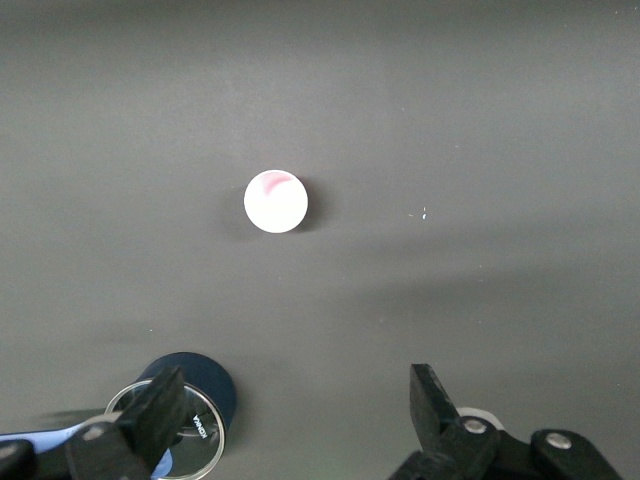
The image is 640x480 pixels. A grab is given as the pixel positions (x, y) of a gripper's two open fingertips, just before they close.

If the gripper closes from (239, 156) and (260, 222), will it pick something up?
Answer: No

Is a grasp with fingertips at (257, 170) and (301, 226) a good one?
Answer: Yes

